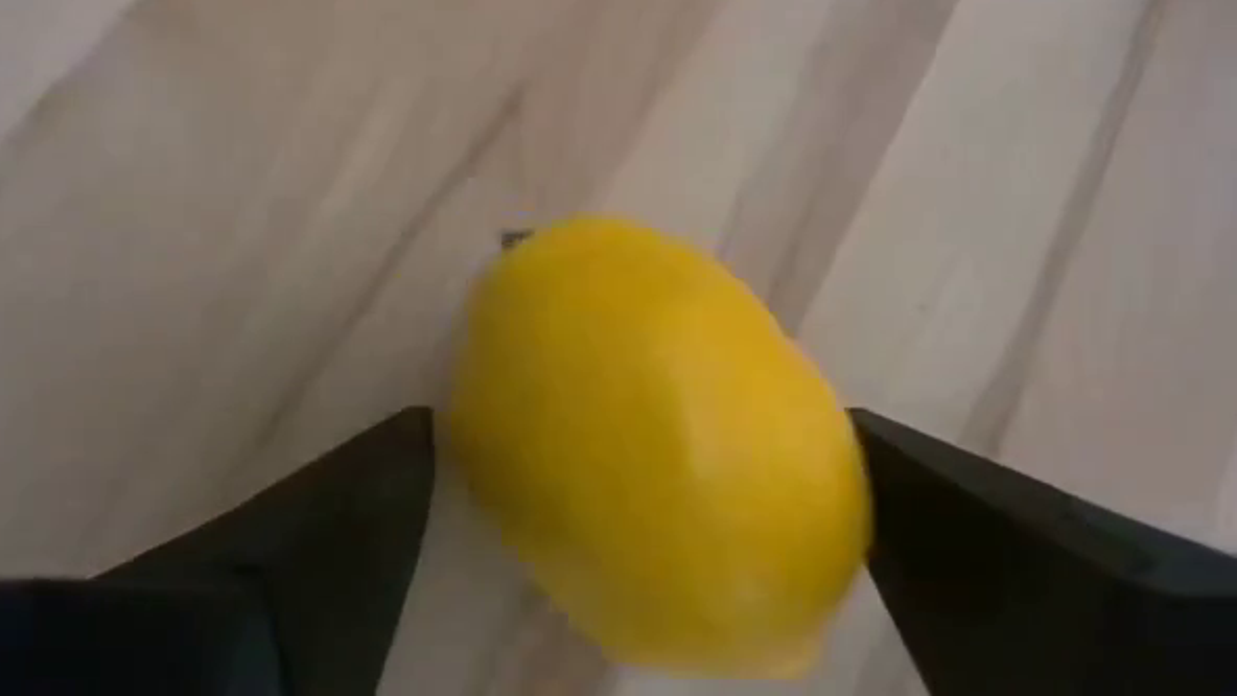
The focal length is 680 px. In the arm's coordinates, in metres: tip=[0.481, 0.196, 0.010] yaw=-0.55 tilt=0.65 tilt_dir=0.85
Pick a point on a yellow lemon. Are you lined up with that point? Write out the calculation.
Yellow lemon: at (655, 446)
Where the gripper would land if lowered vertically: (637, 439)
Offset right in the picture ≈ -0.005 m, ignoring height (the point only appears right of the landing spot because of the viewpoint)
Offset up in the picture ≈ -0.005 m
Picture right, in the arm's axes = (cos(yaw), sin(yaw)) = (cos(-0.55), sin(-0.55)) = (0.853, -0.523)
Picture up, in the arm's axes = (-sin(yaw), cos(yaw)) = (0.523, 0.853)
Move = offset right × picture right + offset up × picture up = -0.005 × (0.853, -0.523) + (-0.005) × (0.523, 0.853) = (-0.007, -0.002) m
Goal = tip + move = (0.481, 0.196) + (-0.007, -0.002) = (0.474, 0.194) m
Distance to move = √((-0.007)² + (-0.002)²) = 0.007 m
Lined up (within 0.02 m)? 0.007 < 0.02, so yes
